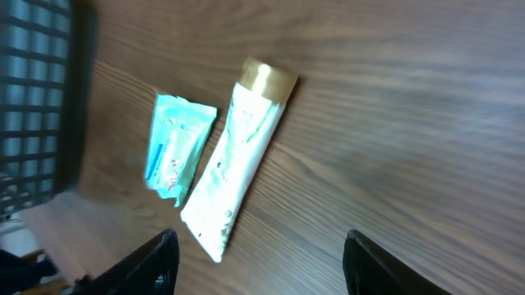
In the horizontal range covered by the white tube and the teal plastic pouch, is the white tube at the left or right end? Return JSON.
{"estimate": "right"}

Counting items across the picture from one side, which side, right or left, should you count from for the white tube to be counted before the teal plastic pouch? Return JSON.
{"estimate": "right"}

